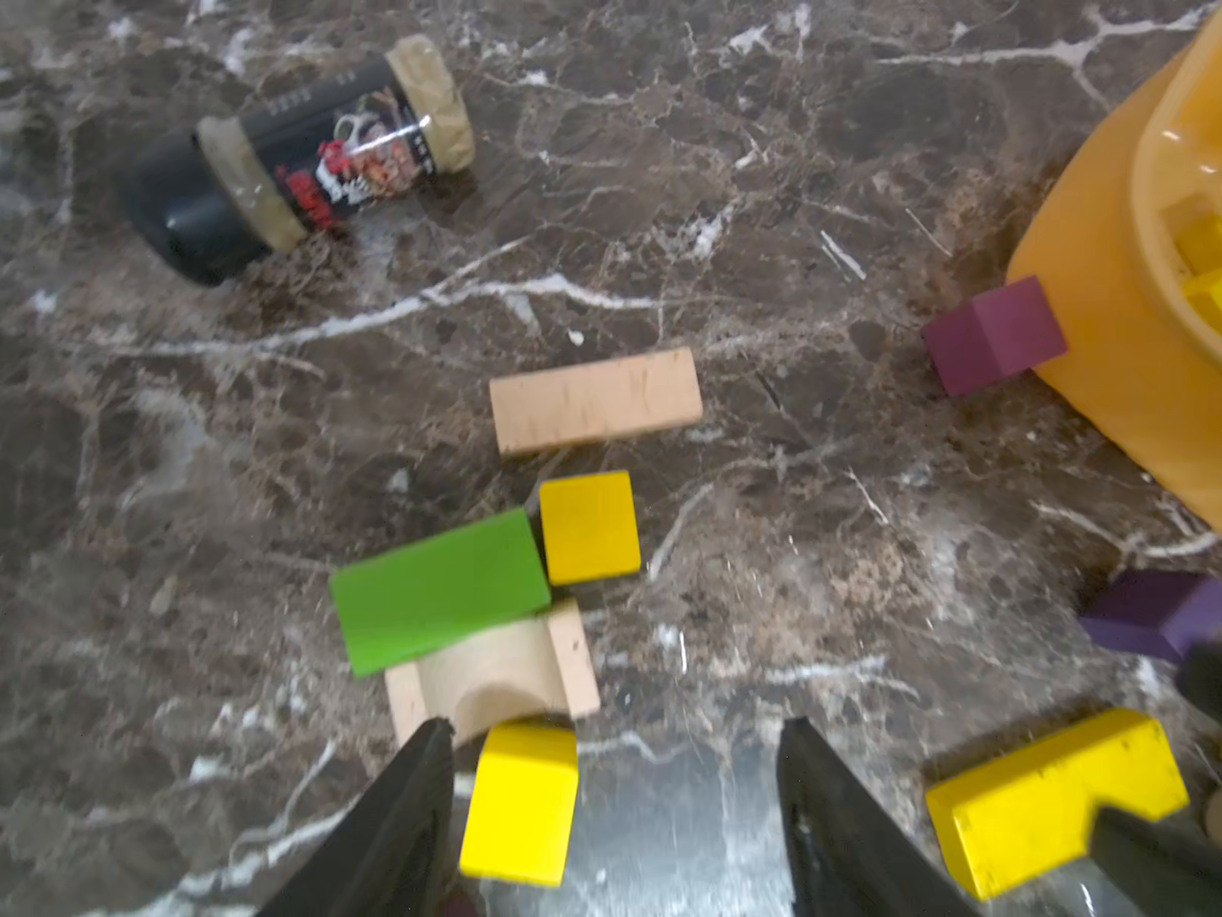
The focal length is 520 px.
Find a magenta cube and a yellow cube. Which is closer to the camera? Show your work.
Magenta cube: at (997, 334), depth ≈ 18.8 cm
Yellow cube: at (522, 806), depth ≈ 15.0 cm
Compare the depths: 15.0 < 18.8
Answer: yellow cube
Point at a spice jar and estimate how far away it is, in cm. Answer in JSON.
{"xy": [299, 166], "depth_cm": 16.3}
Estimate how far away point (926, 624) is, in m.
0.201
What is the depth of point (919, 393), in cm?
21.4
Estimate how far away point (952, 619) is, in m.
0.202
